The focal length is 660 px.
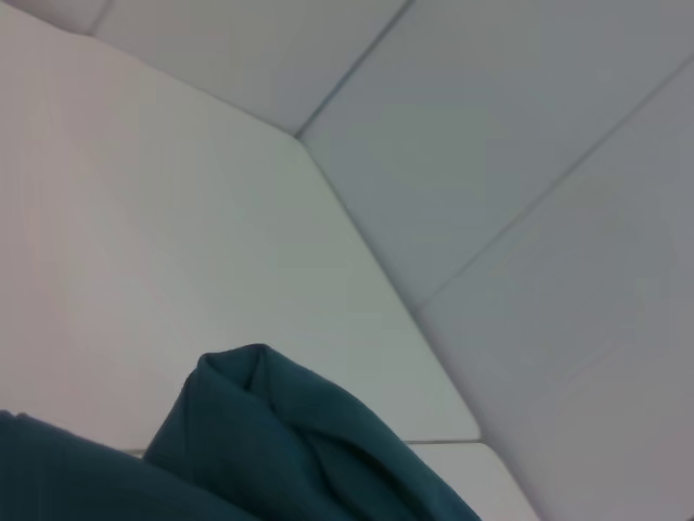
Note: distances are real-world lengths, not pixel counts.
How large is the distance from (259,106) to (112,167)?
414 mm

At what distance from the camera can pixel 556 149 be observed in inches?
32.24

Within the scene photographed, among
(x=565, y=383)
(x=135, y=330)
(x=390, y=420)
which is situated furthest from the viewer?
(x=565, y=383)

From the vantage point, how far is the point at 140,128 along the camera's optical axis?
752 mm

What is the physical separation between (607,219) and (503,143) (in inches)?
6.84

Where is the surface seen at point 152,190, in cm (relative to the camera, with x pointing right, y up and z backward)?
(-19.1, 7.6, -67.5)

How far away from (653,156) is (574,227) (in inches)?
4.49

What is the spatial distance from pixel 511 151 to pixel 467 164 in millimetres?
63

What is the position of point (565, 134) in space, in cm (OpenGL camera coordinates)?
(27.6, 16.1, -81.5)

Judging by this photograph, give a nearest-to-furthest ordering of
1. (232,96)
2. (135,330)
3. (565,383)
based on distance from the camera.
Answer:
(135,330)
(565,383)
(232,96)

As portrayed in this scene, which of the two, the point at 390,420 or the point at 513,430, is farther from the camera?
the point at 513,430

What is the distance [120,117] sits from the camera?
0.738 m

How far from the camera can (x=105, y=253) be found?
553 mm

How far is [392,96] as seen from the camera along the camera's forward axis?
998mm

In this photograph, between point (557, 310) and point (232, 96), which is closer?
point (557, 310)

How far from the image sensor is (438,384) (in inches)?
32.12

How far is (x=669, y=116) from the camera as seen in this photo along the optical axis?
29.15 inches

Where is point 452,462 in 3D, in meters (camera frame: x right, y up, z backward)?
(0.119, -0.209, -0.702)

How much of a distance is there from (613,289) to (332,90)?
0.544 m

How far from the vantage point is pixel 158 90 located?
86.0 centimetres

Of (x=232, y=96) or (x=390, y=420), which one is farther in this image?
(x=232, y=96)

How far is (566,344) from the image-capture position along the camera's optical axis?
2.549 ft

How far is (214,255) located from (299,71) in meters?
0.451
